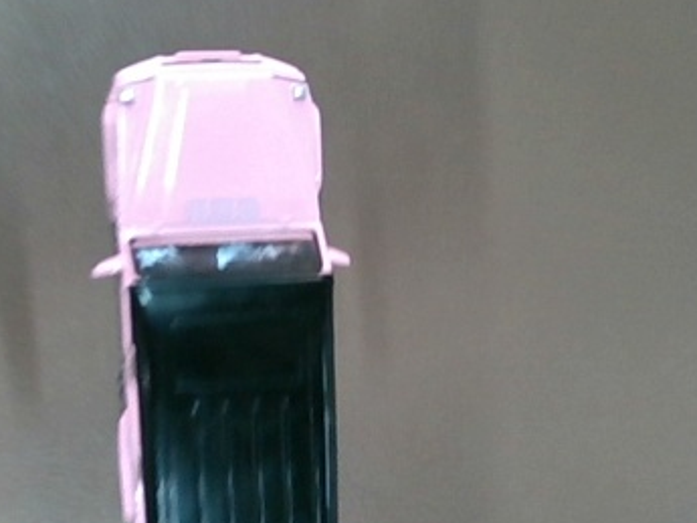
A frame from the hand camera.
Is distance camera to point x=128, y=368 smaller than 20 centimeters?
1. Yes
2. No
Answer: 1
